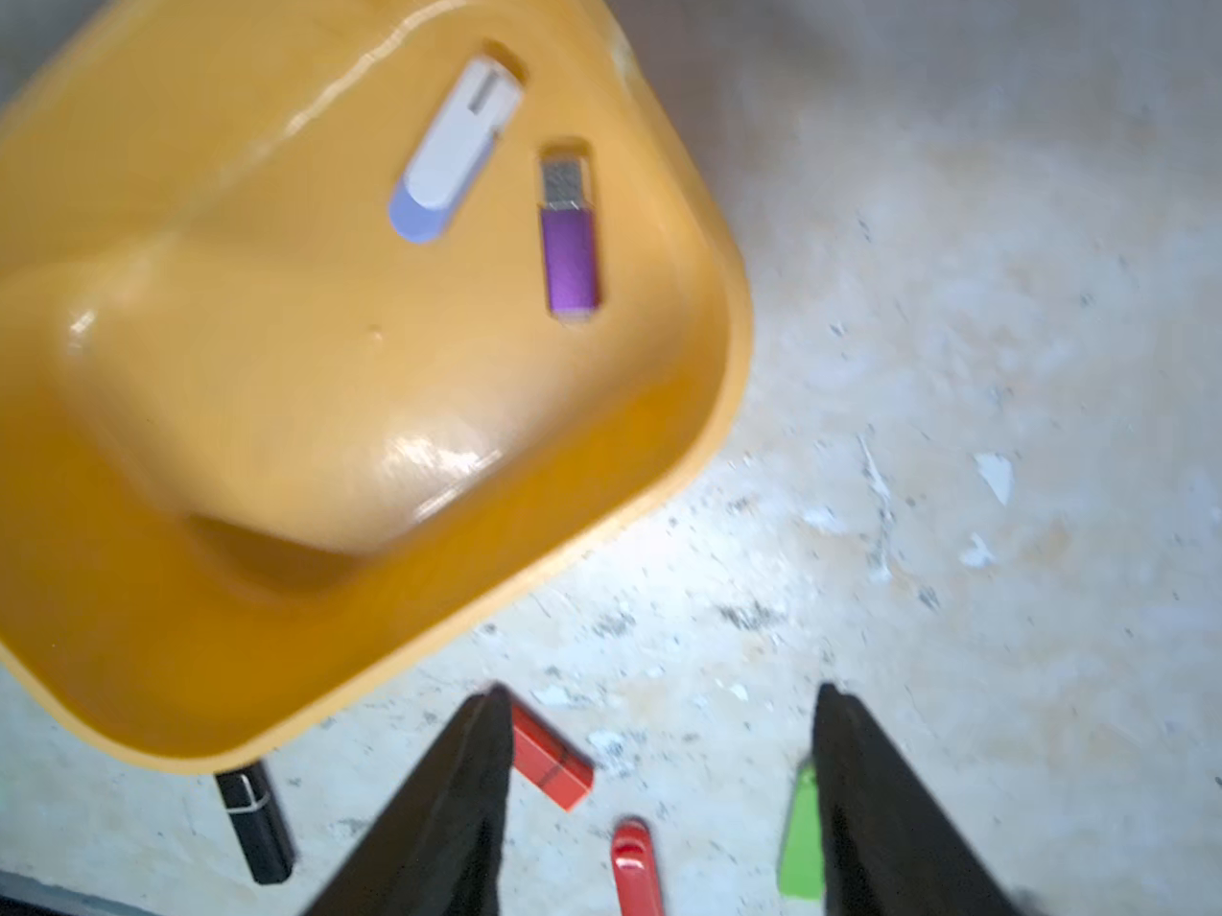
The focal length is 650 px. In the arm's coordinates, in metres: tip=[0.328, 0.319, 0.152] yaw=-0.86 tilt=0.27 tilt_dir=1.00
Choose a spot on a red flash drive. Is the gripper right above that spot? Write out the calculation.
Red flash drive: pixel (635, 863)
Going straight down, the gripper lands at: (679, 437)
Gap right in the image ~ -0.016 m
Gap up in the image ~ -0.174 m
Image right, in the arm's axes = (cos(yaw), sin(yaw)) = (cos(-0.86), sin(-0.86)) = (0.652, -0.758)
Image up, in the arm's axes = (-sin(yaw), cos(yaw)) = (0.758, 0.652)
Move = gap right * image right + gap up * image up = -0.016 * (0.652, -0.758) + (-0.174) * (0.758, 0.652) = (-0.142, -0.101) m
Target = tip + move = (0.328, 0.319) + (-0.142, -0.101) = (0.186, 0.218) m
Length of the move = sqrt((-0.142)**2 + (-0.101)**2) = 0.174 m
Lined up (within 0.02 m)? 0.174 >= 0.02, so no
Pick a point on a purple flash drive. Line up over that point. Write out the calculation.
Purple flash drive: pixel (572, 275)
Going straight down, the gripper lands at: (679, 437)
Gap right in the image ~ -0.037 m
Gap up in the image ~ 0.054 m
Image right, in the arm's axes = (cos(yaw), sin(yaw)) = (cos(-0.86), sin(-0.86)) = (0.652, -0.758)
Image up, in the arm's axes = (-sin(yaw), cos(yaw)) = (0.758, 0.652)
Move = gap right * image right + gap up * image up = -0.037 * (0.652, -0.758) + 0.054 * (0.758, 0.652) = (0.017, 0.063) m
Target = tip + move = (0.328, 0.319) + (0.017, 0.063) = (0.345, 0.382) m
Length of the move = sqrt(0.017**2 + 0.063**2) = 0.065 m
Lined up to begin with (within 0.02 m)? 0.065 >= 0.02, so no
